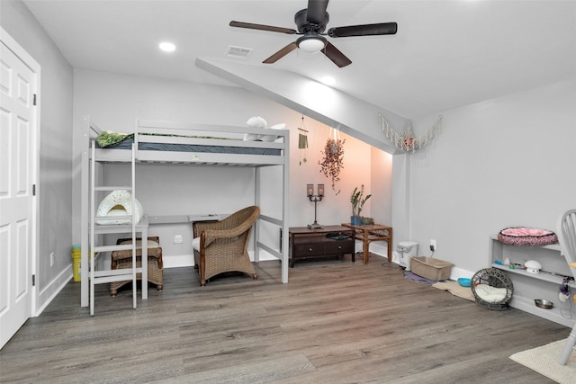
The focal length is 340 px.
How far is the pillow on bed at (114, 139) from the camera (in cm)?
325.2
